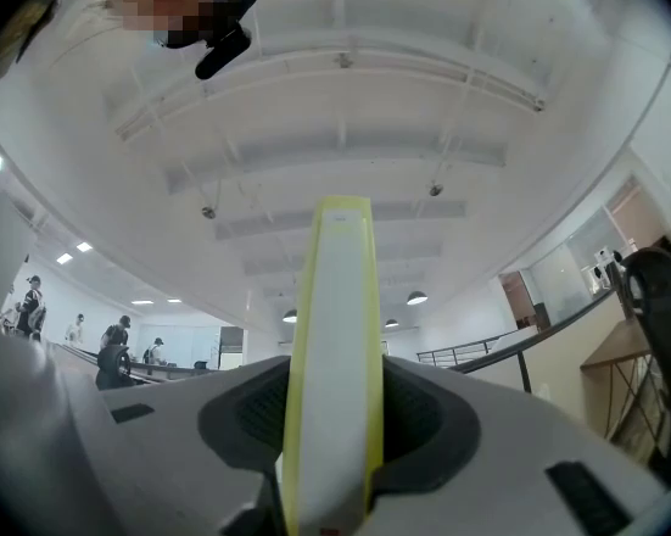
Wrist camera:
How far back from the lens is the point at column 364, row 266? Round it.
=> 0.1 meters.
Which of the point at column 230, row 213 and the point at column 325, row 124 is the camera farther from?
=> The point at column 230, row 213.
In this picture, how far from the camera is the point at column 443, row 127? Round it.
=> 2.0 meters.
